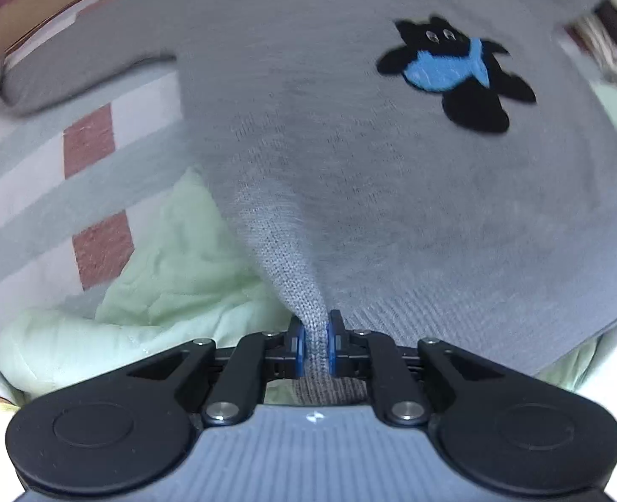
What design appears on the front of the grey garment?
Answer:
It bears a black animal-shaped figure with a light blue section on its body.
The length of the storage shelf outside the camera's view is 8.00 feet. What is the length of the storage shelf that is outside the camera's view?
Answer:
The storage shelf is 8.00 feet long.
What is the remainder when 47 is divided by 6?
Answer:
The remainder is 5.
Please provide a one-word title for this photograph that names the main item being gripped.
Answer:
Sweater
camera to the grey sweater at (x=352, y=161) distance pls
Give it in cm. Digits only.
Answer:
24.3
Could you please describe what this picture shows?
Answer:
A black gripper with blue-lined fingers is grasping the edge of a grey knitted garment decorated with a black and blue animal figure, with pale green fabric and a patterned cloth beneath it.
